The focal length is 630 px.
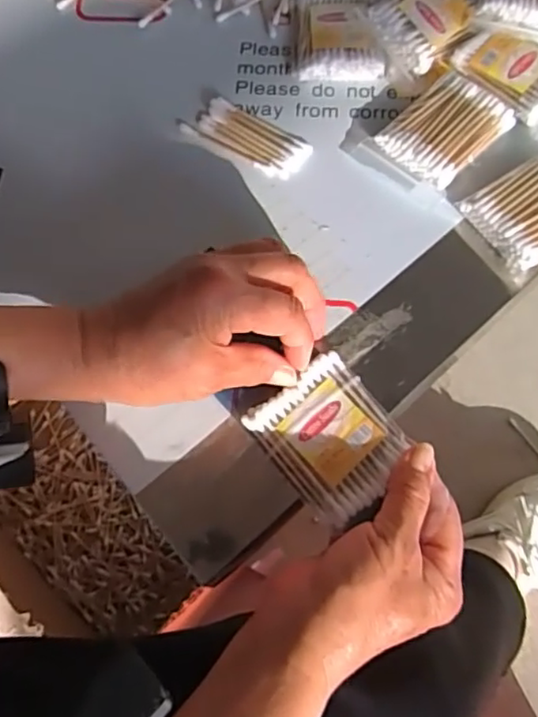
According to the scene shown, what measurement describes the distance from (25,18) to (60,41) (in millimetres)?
37

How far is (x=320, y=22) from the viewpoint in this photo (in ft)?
1.391

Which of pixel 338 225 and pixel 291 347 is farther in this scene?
pixel 338 225

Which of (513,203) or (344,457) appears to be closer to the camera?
(344,457)

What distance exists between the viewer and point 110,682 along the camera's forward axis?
0.237 m

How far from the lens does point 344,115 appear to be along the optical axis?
1.356ft

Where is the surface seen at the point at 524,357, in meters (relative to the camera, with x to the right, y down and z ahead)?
(0.343, -0.002, 0.827)

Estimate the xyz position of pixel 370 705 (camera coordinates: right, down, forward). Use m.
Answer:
(0.046, 0.157, 0.292)

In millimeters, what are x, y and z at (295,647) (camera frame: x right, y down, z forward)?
(11, 118, 264)

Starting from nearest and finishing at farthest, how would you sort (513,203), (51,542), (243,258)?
(243,258), (513,203), (51,542)

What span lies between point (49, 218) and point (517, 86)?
12.50 inches

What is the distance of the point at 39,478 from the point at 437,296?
59.3 centimetres

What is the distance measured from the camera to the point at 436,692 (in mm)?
310

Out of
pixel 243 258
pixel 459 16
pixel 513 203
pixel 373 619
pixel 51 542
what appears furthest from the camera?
pixel 51 542

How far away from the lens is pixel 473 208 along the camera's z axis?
1.203 feet

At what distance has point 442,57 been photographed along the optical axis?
0.410 m

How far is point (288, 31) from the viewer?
441 mm

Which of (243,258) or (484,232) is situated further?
(484,232)

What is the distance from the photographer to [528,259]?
1.166 ft

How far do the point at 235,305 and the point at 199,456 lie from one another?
0.310ft

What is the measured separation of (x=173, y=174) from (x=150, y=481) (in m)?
0.201

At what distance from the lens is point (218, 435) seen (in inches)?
13.48

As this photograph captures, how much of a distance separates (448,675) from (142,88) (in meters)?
0.404
